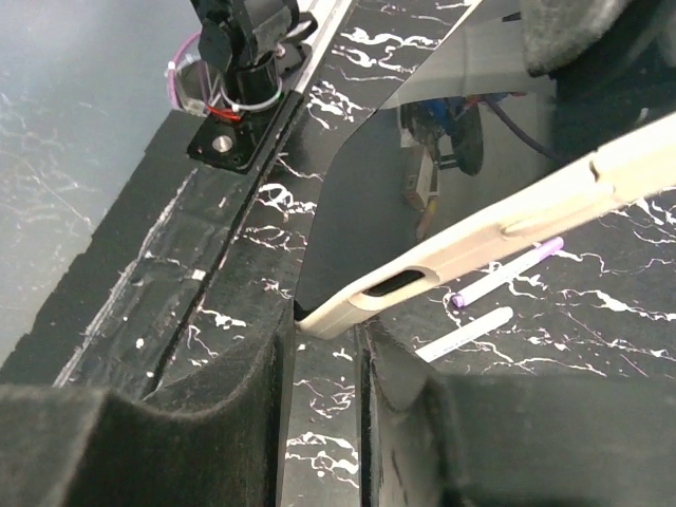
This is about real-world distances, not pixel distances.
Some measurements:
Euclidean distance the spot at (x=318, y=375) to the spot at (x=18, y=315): 26 cm
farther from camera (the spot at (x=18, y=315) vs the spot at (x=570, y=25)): the spot at (x=18, y=315)
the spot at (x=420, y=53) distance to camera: 55 cm
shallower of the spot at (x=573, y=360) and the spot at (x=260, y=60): the spot at (x=573, y=360)
